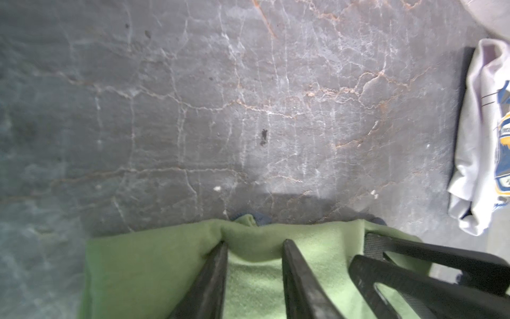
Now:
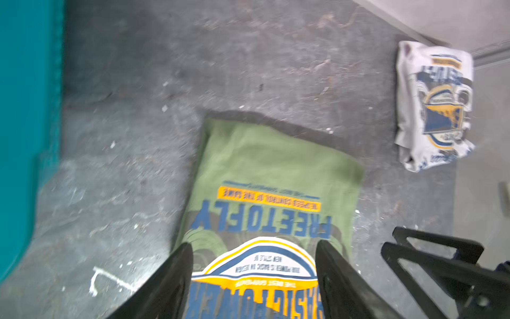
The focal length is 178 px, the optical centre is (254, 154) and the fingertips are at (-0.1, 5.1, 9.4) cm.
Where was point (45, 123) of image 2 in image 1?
out of view
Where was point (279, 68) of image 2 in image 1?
[302, 92]
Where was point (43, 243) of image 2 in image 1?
out of view
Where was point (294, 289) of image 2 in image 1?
out of view
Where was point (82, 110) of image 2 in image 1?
out of view
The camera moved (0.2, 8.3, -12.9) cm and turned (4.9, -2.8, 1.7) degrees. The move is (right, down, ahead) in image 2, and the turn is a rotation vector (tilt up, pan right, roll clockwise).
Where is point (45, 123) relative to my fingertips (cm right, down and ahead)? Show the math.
In image 1: out of view, so can't triangulate
Estimated depth ≈ 14.1 cm
Right of the camera ≈ -16.6 cm
Down from the camera ≈ -2.3 cm
From the fingertips = (right, down, depth) - fingertips = (-16.6, -2.3, 14.1) - (-0.1, 5.1, 9.4) = (-16.5, -7.4, 4.7) cm
Between the fingers? no
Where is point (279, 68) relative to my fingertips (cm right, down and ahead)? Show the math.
In image 1: (302, 92)
Lens distortion: small, but non-square pixels can throw off triangulation
Estimated depth ≈ 25.0 cm
Right of the camera ≈ 3.5 cm
Down from the camera ≈ -11.2 cm
From the fingertips = (right, down, depth) - fingertips = (3.5, -11.2, 25.0) - (-0.1, 5.1, 9.4) = (3.6, -16.3, 15.6) cm
Between the fingers? no
